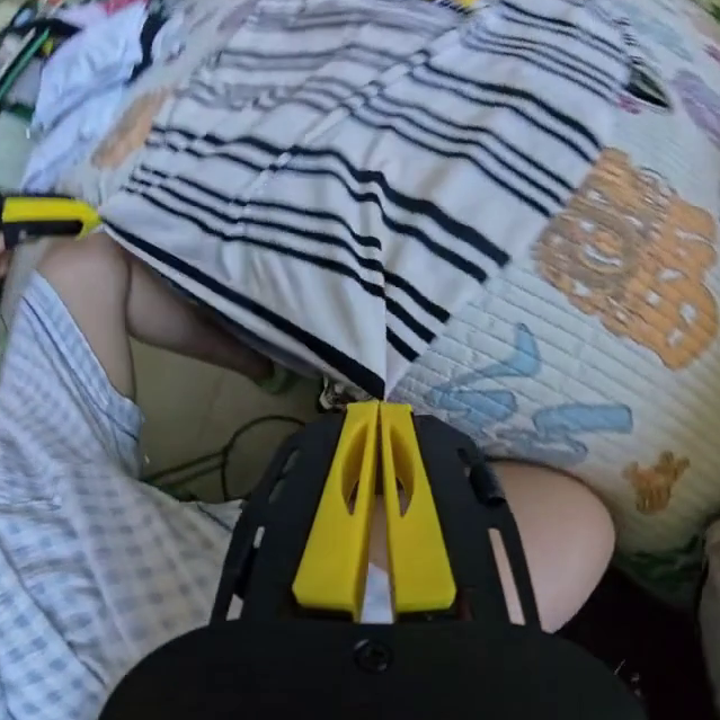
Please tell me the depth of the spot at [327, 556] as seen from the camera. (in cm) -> 6.1 centimeters.
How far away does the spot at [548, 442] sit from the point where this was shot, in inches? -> 8.5 inches.
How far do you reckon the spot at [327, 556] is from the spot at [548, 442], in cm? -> 22.2 centimeters.
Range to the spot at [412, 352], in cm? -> 23.6 centimeters.
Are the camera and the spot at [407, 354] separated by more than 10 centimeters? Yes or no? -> Yes.
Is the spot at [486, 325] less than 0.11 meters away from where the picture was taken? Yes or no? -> No.
